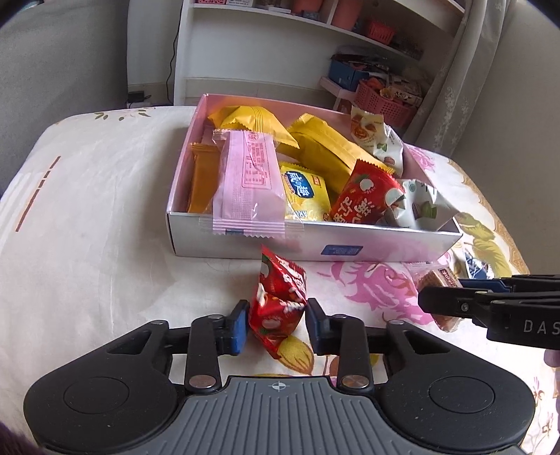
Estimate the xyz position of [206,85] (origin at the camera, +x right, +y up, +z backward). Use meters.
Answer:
(-0.328, 0.700, -0.980)

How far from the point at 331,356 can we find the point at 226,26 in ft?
3.801

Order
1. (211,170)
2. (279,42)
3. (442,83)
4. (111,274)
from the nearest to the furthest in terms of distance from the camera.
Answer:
1. (111,274)
2. (211,170)
3. (442,83)
4. (279,42)

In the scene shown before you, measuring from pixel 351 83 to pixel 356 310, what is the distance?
41.39 inches

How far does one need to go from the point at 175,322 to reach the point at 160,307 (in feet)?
0.049

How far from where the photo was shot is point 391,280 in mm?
214

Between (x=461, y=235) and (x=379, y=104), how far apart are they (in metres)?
0.819

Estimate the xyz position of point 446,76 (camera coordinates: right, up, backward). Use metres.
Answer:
(0.559, 0.559, -0.611)

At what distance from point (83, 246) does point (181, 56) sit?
2.170 ft

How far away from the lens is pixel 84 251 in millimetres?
164

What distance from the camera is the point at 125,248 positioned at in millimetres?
176

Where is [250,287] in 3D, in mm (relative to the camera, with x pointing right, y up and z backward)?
(-21, -32, -184)

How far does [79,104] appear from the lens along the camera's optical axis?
0.438 metres

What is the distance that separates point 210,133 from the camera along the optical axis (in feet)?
0.938

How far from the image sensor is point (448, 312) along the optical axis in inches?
5.10

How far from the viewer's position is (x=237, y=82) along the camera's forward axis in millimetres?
1006

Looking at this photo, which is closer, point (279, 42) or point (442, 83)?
point (442, 83)

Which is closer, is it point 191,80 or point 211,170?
point 211,170

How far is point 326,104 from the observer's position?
3.881 feet

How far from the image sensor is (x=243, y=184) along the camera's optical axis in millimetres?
143

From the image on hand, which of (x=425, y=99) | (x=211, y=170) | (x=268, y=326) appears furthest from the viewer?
(x=425, y=99)

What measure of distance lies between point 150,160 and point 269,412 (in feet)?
0.854

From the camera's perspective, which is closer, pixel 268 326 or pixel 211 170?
pixel 268 326
